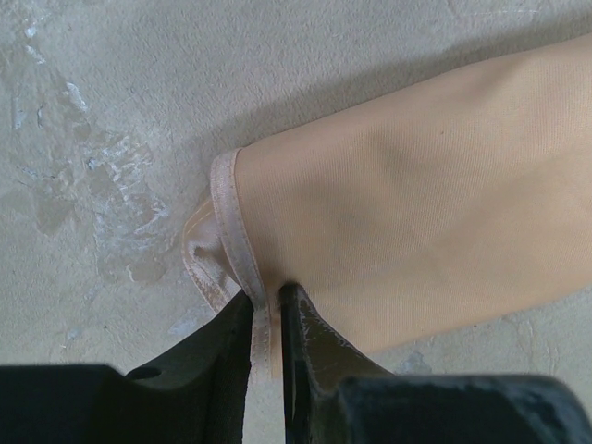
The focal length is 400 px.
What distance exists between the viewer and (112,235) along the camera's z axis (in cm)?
13.9

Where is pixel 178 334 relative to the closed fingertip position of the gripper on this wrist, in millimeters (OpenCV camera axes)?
(-39, 20, 14)

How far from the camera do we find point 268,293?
12.7cm

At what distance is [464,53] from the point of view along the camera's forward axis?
0.409ft

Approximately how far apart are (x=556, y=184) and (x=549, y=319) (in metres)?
0.09

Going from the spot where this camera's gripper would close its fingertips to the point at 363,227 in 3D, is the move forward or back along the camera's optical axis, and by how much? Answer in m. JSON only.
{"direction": "back", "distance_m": 0.024}

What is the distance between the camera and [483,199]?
0.12 m

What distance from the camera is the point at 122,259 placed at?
14.3cm

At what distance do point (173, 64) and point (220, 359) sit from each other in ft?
0.28

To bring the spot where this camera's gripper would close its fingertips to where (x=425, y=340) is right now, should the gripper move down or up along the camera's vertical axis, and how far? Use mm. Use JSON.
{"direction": "down", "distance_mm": 27}

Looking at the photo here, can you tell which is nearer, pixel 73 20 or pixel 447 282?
pixel 73 20

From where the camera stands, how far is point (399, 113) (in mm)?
111

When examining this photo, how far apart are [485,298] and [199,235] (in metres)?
0.10

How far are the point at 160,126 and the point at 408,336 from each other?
4.61 inches

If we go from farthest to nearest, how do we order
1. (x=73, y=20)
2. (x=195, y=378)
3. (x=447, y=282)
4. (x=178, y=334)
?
1. (x=178, y=334)
2. (x=447, y=282)
3. (x=73, y=20)
4. (x=195, y=378)

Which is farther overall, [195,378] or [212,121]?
[212,121]

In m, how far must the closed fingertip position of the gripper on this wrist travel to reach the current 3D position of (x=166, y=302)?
0.04

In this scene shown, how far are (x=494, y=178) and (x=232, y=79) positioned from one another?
8.3 centimetres

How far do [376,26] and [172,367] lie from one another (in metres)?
0.11

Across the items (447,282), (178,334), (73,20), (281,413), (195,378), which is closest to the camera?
(195,378)

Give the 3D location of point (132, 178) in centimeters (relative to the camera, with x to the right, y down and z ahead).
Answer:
(-5.4, -1.4, 13.1)

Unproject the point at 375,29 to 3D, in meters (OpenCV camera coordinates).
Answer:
(0.024, -0.058, 0.119)

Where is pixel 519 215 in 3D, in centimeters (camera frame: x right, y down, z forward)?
(7.0, -0.2, 12.5)

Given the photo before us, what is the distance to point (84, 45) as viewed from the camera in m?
0.11

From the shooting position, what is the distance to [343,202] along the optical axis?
0.12 meters

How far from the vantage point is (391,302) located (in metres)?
0.14

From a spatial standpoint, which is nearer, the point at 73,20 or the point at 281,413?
the point at 73,20
